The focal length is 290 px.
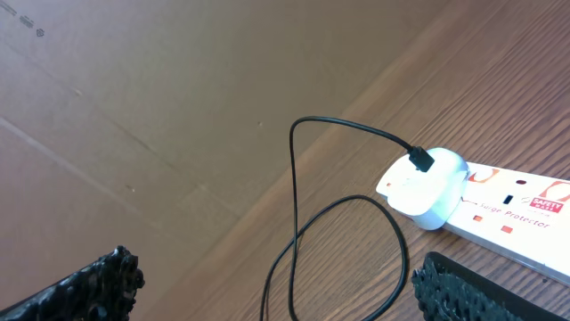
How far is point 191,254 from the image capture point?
2.271 feet

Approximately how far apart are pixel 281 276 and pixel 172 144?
0.36 m

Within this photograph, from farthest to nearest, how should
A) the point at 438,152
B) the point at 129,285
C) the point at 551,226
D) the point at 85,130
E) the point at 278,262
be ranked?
1. the point at 85,130
2. the point at 278,262
3. the point at 438,152
4. the point at 551,226
5. the point at 129,285

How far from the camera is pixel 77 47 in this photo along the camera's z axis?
0.53 m

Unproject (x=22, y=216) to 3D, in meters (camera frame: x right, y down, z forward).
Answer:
(-0.558, 0.122, 0.615)

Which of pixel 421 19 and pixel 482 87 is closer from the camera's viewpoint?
pixel 482 87

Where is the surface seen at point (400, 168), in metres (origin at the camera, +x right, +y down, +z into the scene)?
(0.136, 0.011, 0.332)

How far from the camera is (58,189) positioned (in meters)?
0.61

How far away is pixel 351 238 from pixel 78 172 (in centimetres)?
57.2

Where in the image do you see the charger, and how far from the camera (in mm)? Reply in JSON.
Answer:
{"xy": [427, 193], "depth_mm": 243}

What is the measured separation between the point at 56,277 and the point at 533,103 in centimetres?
92.7

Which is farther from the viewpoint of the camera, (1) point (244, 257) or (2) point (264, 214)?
(2) point (264, 214)

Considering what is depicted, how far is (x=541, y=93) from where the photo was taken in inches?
11.43

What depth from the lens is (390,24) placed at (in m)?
0.59

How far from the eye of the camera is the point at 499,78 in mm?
346

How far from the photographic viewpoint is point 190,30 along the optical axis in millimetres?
548

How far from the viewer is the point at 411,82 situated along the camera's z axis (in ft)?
1.63

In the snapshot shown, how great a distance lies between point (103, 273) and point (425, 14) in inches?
27.60
